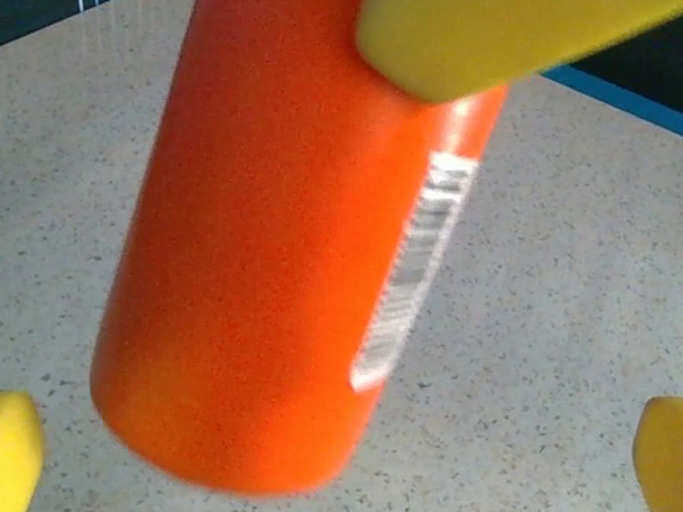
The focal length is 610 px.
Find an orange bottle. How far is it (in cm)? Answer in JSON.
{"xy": [304, 188], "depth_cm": 8.0}
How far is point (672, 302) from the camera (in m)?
0.404
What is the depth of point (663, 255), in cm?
43.7
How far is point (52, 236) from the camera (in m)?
0.359
